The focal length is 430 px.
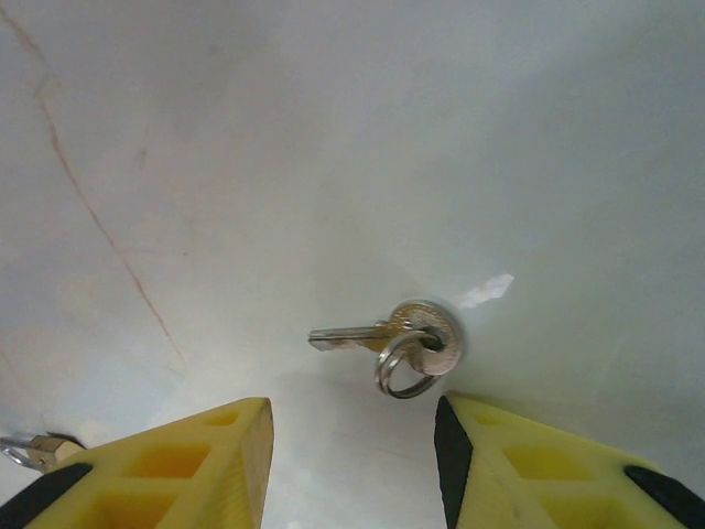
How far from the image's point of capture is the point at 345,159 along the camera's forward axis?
0.069 metres

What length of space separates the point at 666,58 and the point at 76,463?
0.309ft

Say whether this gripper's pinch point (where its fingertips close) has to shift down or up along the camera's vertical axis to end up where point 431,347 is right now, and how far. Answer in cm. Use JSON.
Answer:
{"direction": "up", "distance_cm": 1.8}

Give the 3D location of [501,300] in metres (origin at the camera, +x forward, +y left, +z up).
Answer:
(0.073, -0.026, -0.006)

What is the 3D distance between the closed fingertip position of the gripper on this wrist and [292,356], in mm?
21

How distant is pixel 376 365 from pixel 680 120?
65mm

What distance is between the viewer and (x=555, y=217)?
2.44 inches

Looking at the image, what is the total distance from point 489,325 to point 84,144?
0.289 feet

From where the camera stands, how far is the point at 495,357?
0.081m

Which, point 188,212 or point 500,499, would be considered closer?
point 500,499

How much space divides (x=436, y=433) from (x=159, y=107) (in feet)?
0.282

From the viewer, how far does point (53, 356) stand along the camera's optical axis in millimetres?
156

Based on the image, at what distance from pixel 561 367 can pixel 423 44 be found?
2.29 inches

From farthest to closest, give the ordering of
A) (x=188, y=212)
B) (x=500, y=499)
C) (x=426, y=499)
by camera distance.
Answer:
(x=426, y=499)
(x=188, y=212)
(x=500, y=499)

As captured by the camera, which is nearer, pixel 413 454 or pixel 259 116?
pixel 259 116

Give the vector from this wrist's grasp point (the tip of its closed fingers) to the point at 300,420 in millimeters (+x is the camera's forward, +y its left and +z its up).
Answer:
(25, 15, -9)

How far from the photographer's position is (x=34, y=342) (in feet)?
0.511

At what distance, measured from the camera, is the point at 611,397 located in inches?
2.99

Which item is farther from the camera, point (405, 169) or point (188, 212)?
point (188, 212)

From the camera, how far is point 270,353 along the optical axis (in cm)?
10.6

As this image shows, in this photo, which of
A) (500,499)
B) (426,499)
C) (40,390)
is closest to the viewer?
(500,499)

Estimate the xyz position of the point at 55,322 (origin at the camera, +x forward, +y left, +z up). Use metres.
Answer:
(0.140, 0.096, -0.019)

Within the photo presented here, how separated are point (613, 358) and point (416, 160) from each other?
0.047m

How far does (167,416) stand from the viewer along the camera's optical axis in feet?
0.489

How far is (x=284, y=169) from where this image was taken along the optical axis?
0.243 feet

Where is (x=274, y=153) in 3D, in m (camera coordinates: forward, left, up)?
(0.073, 0.013, 0.019)

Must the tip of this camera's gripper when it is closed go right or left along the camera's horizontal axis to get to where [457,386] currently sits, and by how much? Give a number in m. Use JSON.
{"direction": "right", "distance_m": 0.021}
